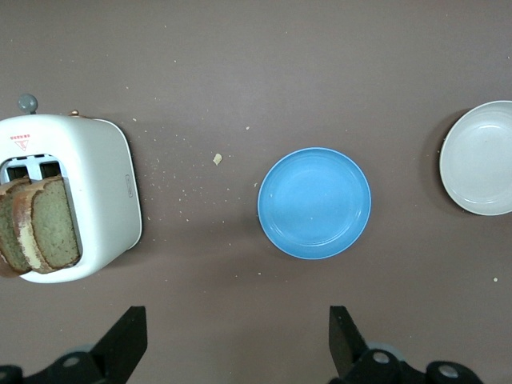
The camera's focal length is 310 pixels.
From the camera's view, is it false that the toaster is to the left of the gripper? No.
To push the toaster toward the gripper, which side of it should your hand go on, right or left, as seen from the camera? Left.
